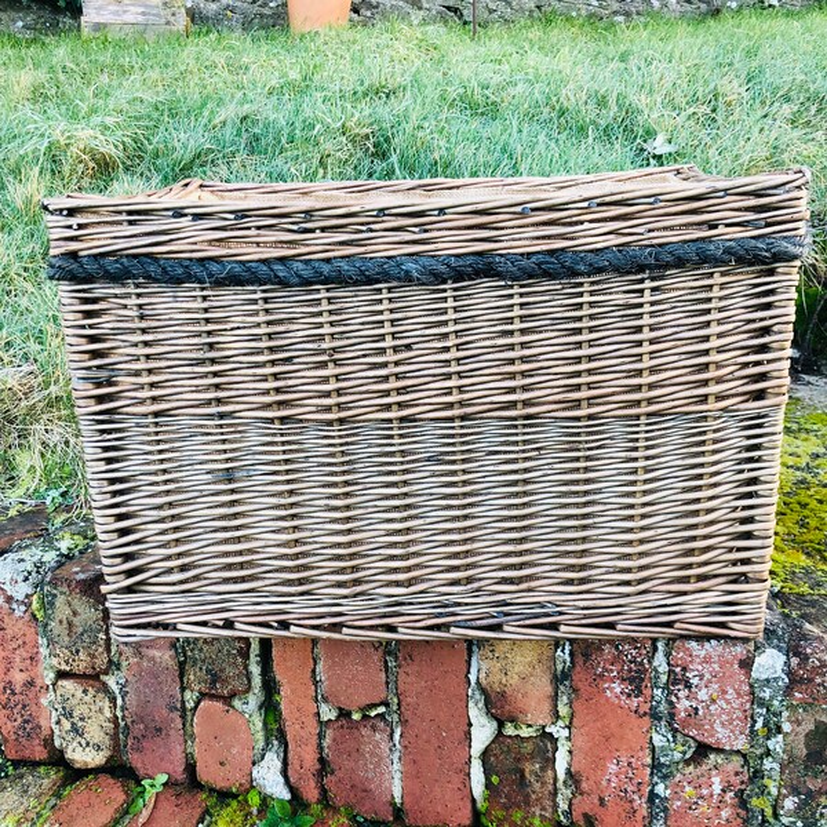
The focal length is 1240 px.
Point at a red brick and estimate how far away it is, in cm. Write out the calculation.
Pixel: (299, 716)
Edge pixels: (291, 640), (310, 802)
Size in pixels = √((310 - 291)² + (802 - 640)²) = 163 px
Physical size ≈ 18.9 cm
Depth = focal length × physical size / size in pixels = 1240 × 18.9 / 163 = 143.8 cm
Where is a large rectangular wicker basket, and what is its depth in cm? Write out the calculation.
Pixel: (432, 404)
Edge pixels: (79, 404), (784, 399)
Size in pixels = √((784 - 79)² + (404 - 399)²) = 705 px
Physical size ≈ 68.6 cm
Depth = focal length × physical size / size in pixels = 1240 × 68.6 / 705 = 120.7 cm
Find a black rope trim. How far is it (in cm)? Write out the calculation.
Pixel: (429, 263)
Edge pixels: (48, 274), (804, 252)
Size in pixels = √((804 - 48)² + (274 - 252)²) = 756 px
Physical size ≈ 70.4 cm
Depth = focal length × physical size / size in pixels = 1240 × 70.4 / 756 = 115.5 cm
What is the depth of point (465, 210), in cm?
114.4
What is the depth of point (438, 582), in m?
1.246
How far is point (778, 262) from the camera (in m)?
1.156
